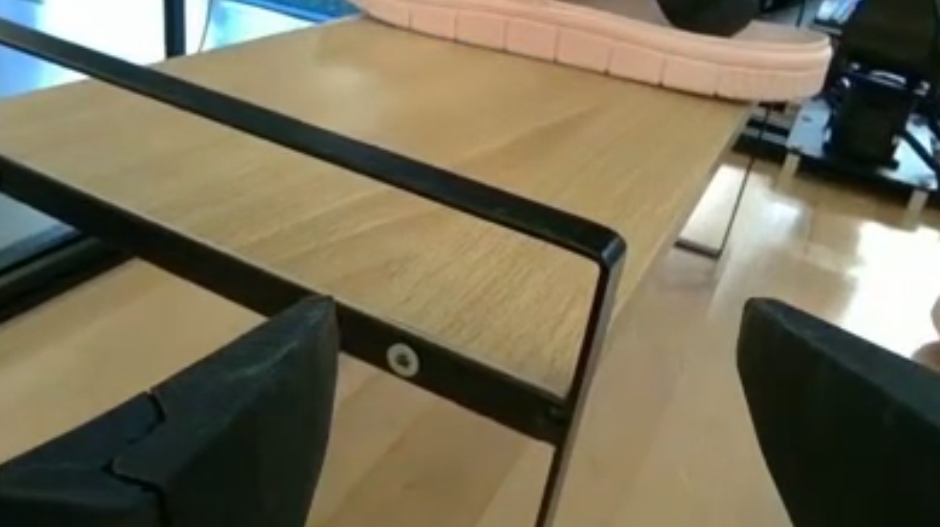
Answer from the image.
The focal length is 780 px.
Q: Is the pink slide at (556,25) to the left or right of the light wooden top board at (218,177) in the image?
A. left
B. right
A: B
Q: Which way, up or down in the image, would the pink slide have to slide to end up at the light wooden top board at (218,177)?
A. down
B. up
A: A
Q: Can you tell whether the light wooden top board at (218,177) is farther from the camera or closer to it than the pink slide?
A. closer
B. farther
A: A
